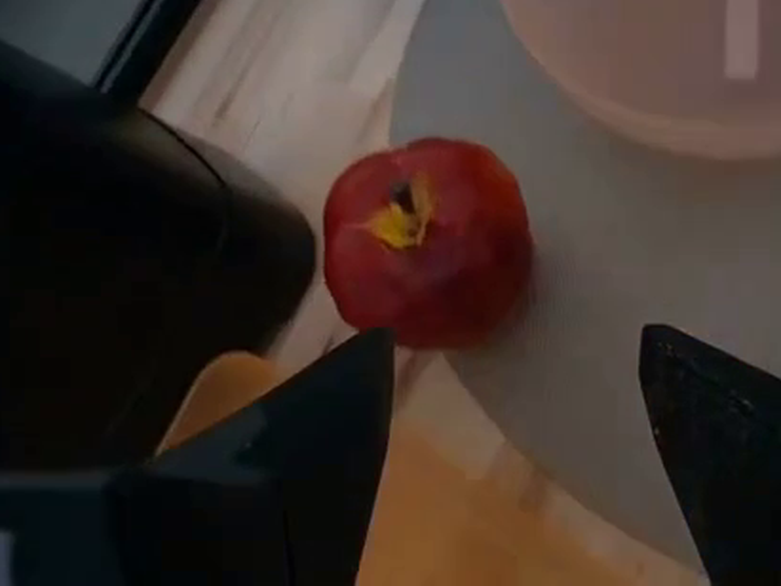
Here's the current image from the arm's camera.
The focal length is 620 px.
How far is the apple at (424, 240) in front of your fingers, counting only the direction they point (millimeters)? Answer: Around 83 mm forward.
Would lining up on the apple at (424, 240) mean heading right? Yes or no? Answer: No
